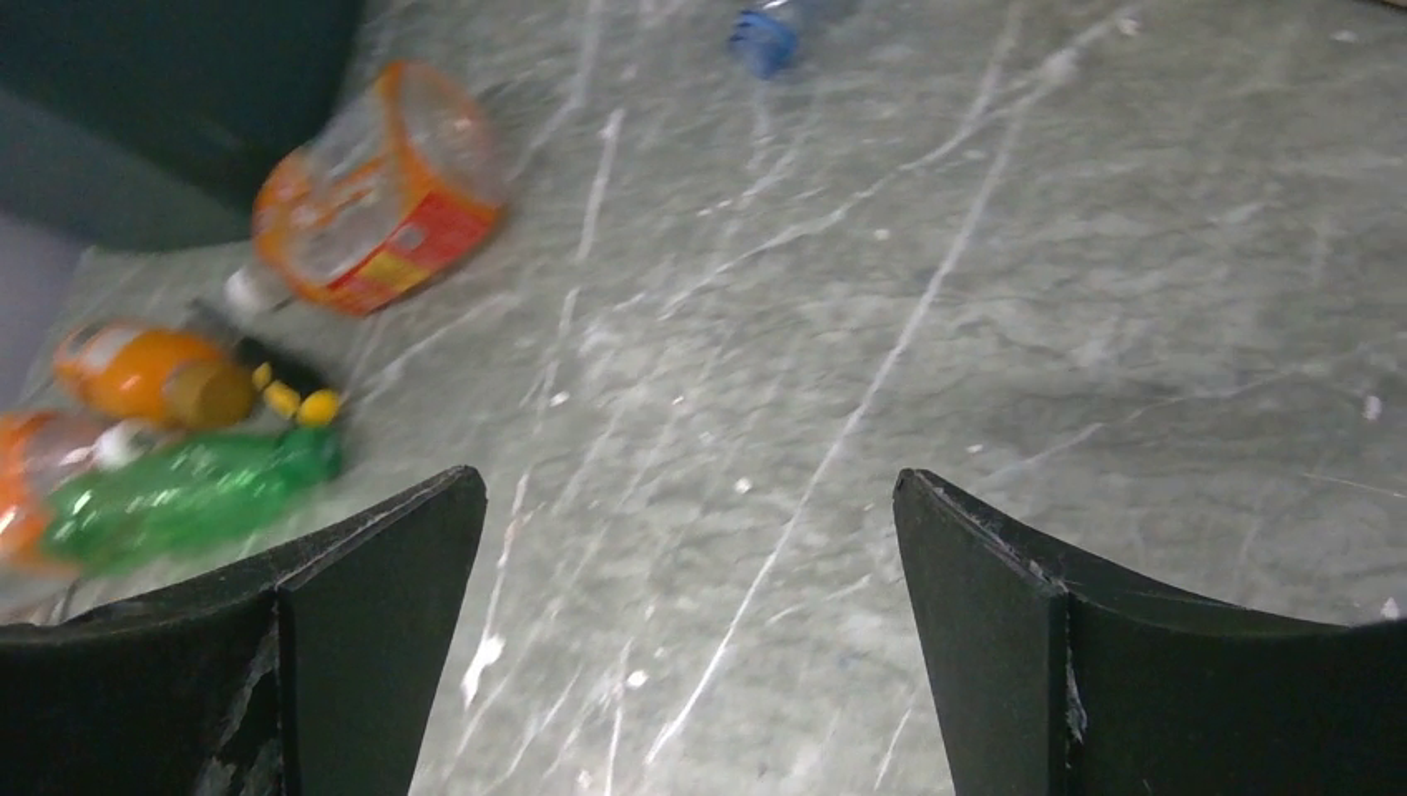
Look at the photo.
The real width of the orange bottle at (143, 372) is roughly 57 mm.
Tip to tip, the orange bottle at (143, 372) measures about 125 mm.
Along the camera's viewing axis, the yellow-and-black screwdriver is 410 mm out.
